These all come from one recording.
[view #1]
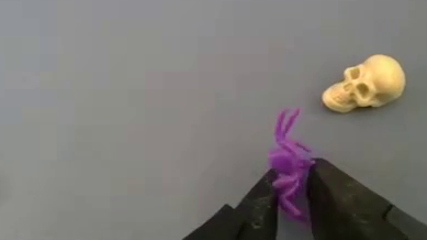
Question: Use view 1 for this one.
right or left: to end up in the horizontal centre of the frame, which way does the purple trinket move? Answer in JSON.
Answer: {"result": "left"}

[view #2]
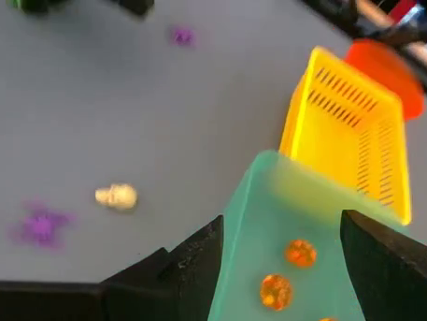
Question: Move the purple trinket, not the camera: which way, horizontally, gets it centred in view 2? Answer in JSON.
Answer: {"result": "right"}

